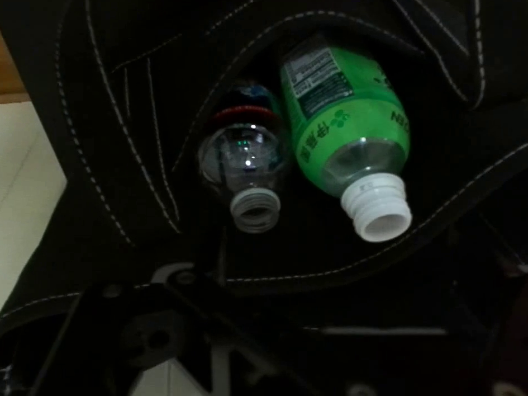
how wide would u say the green bottle is
(Unit: centimetres)
Answer:
6.1 cm
I'd like the distance from the camera to the green bottle. (Unit: centimetres)
Answer:
21.0 cm
